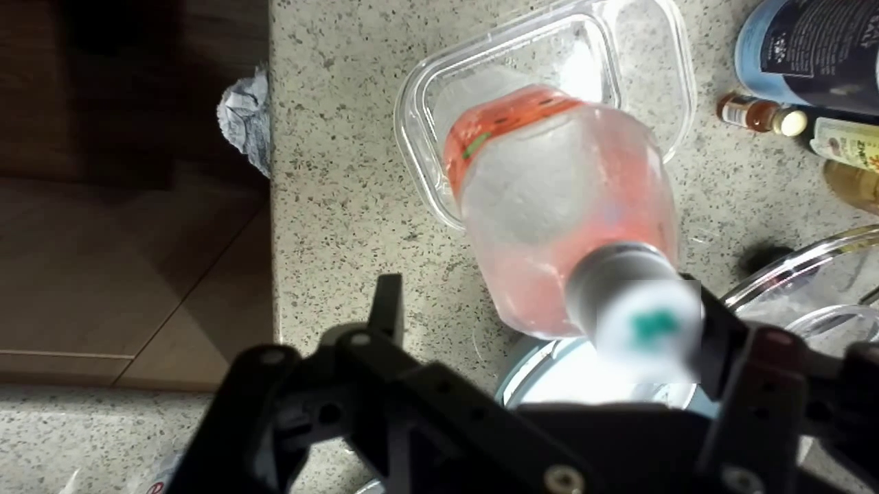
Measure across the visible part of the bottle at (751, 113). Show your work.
True size ≈ 7.3 cm
Edge pixels: (717, 105), (805, 126)
Size in pixels = √((805 - 717)² + (126 - 105)²) = 90 px
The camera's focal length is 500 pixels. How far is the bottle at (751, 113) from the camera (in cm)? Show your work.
Depth = focal length · true size / size in pixels = 500 · 7.3 / 90 = 40.6 cm
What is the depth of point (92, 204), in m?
1.04
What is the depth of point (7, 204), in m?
0.99
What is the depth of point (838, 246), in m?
0.38
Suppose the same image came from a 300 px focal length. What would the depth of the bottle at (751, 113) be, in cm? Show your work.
Depth = focal length · true size / size in pixels = 300 · 7.3 / 90 = 24.3 cm
